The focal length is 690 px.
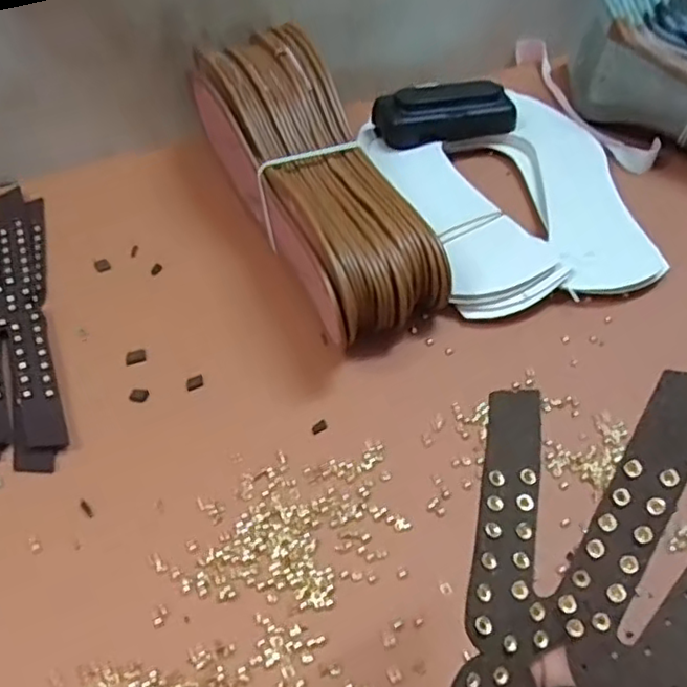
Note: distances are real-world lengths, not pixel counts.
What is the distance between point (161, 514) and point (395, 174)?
0.30m

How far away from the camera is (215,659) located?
29.0 centimetres

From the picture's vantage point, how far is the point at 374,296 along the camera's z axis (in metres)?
0.38

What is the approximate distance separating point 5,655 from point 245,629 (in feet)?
0.33

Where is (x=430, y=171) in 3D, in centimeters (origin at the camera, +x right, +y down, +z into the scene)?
(6.4, -12.5, 50.2)

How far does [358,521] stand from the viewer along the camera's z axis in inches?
13.15

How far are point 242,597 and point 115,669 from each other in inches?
2.29

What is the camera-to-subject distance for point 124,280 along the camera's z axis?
44.3 centimetres

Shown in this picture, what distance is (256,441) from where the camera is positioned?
0.36 m

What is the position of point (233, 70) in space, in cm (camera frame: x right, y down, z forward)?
(-7.1, -17.7, 45.5)

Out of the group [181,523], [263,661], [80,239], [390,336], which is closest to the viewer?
[263,661]

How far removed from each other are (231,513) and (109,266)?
7.86 inches

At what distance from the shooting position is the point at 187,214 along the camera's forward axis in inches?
19.04

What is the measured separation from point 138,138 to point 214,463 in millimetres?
295

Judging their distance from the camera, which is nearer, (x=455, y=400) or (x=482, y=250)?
(x=455, y=400)

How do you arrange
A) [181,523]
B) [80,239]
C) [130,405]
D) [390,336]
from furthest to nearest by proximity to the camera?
[80,239]
[390,336]
[130,405]
[181,523]

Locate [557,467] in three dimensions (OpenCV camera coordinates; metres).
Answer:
(0.113, 0.065, 0.356)

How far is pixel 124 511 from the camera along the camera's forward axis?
0.34 metres

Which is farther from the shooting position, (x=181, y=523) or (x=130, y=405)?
(x=130, y=405)

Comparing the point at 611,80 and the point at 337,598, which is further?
the point at 611,80

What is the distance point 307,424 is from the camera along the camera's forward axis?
372mm

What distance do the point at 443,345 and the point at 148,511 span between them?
19.1 cm

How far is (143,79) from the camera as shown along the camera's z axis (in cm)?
51.2
